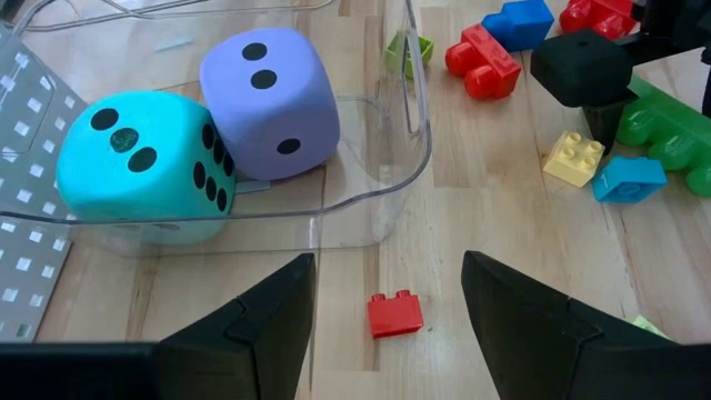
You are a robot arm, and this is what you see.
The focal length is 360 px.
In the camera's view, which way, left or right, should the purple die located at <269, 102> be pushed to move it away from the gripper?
left
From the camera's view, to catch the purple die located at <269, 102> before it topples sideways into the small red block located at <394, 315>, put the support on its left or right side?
right
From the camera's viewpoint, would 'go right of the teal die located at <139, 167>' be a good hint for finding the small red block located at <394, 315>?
yes
